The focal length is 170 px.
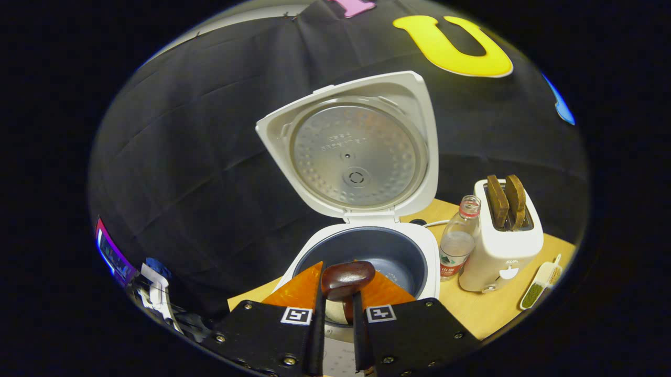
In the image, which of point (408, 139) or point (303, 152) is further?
point (303, 152)

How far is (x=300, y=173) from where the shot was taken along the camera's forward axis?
0.757 feet

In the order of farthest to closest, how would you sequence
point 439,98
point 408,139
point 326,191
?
1. point 439,98
2. point 326,191
3. point 408,139

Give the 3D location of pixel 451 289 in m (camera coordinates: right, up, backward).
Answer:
(0.225, -0.215, -0.221)

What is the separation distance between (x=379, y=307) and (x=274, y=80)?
2.592 feet

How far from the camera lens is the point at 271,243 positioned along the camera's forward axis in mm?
740

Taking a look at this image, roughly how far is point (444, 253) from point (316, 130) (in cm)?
25.3

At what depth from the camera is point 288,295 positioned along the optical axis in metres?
0.076

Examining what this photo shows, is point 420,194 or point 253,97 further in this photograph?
point 253,97

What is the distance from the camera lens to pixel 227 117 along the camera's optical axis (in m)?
0.488

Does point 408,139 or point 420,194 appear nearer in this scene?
point 408,139

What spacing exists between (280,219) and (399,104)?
0.712 metres

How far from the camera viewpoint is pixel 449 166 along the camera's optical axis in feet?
1.399

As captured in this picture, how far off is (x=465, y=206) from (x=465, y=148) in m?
0.320

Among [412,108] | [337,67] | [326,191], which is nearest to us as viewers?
[412,108]

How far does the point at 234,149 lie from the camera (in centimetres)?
54.7

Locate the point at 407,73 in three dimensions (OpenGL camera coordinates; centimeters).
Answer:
(6.0, 11.6, -10.0)

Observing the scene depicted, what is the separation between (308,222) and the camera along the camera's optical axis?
0.806 metres

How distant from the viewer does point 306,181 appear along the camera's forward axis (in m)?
0.241

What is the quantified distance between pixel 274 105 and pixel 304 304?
0.712m

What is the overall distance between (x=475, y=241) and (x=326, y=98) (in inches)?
10.79

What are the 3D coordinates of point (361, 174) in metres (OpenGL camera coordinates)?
(0.031, 0.025, -0.205)

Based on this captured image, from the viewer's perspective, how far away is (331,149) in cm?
19.2
